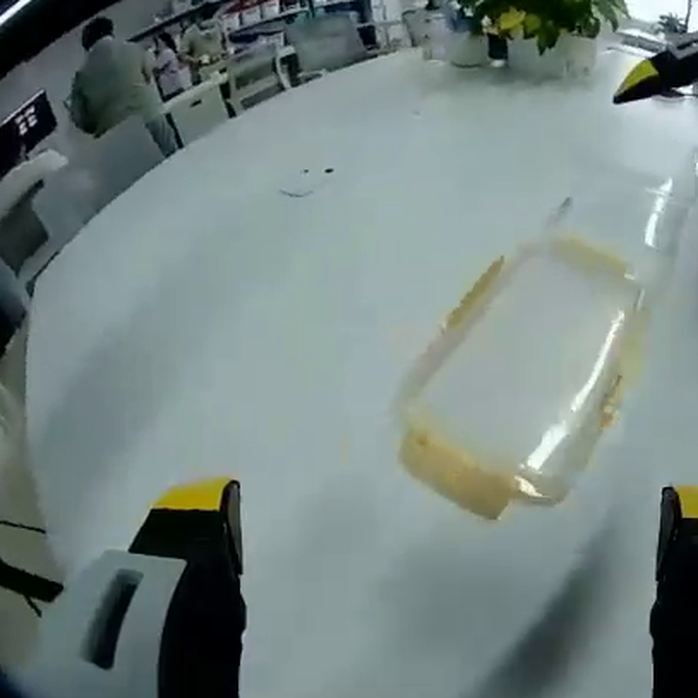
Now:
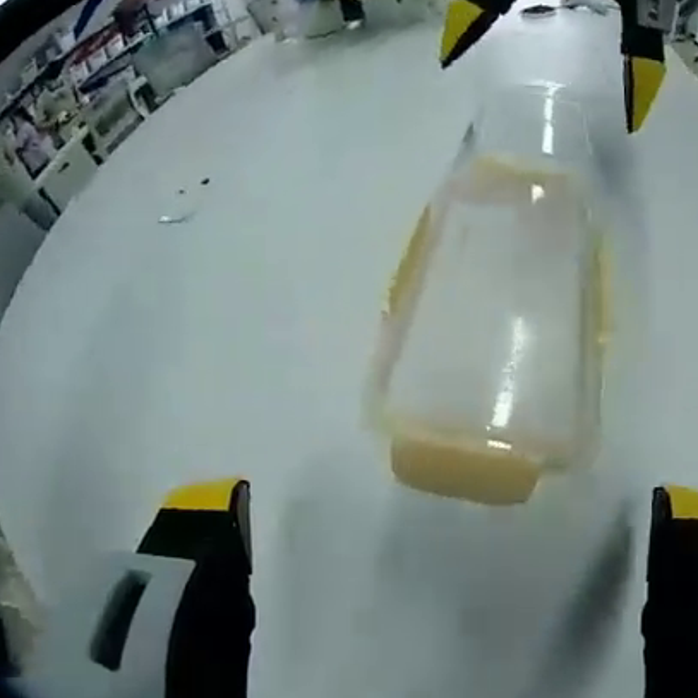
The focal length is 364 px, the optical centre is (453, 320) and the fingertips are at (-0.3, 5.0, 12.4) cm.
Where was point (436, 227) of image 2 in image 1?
[505, 275]
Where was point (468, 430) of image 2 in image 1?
[474, 442]
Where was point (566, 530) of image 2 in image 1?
[539, 561]
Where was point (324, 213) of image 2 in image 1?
[423, 234]
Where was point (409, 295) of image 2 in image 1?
[465, 323]
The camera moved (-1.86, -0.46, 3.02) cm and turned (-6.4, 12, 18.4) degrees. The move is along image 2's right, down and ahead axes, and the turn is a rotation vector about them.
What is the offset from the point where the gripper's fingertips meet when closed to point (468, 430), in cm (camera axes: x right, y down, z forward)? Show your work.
Match in image 1: (474, 442)
Lens distortion: too large to triangulate
Depth ≈ 15.9 cm
Right of the camera ≈ 0.6 cm
Down from the camera ≈ 5.0 cm
Offset = (right, down, depth) - fingertips = (0.6, 5.0, 15.9) - (-0.3, 5.0, 12.4) = (0.9, 0.0, 3.5) cm
Between the fingers? no
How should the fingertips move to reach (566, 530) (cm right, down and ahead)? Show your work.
Match in image 1: (539, 561)
Lens distortion: too large to triangulate
Depth ≈ 13.3 cm
Right of the camera ≈ 4.9 cm
Down from the camera ≈ 9.1 cm
Offset = (right, down, depth) - fingertips = (4.9, 9.1, 13.3) - (-0.3, 5.0, 12.4) = (5.2, 4.1, 0.9) cm
Between the fingers? no
